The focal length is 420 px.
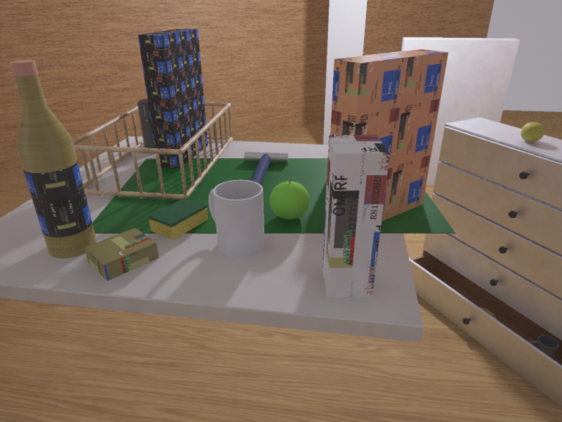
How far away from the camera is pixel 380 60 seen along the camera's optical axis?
630mm

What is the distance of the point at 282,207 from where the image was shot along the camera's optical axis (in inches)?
29.92

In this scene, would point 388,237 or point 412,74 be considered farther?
point 388,237

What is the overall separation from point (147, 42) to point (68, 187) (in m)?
0.419

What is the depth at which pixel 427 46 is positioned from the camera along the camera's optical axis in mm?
2626

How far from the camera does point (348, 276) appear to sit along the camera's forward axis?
0.576 metres

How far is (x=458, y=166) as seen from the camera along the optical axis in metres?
1.703

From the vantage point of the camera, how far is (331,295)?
23.22 inches

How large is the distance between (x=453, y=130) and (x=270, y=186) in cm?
107.4

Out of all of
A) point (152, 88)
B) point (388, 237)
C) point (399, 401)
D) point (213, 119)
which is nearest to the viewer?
point (388, 237)

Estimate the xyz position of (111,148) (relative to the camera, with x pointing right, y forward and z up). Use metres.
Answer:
(-0.340, 0.839, 0.126)

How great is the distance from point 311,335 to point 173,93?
1144mm

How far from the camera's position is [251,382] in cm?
150.6

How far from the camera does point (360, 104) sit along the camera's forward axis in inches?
25.17

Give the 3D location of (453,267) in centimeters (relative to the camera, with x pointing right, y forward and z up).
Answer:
(76.0, 184.5, -24.9)

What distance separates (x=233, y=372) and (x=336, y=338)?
17.06 inches
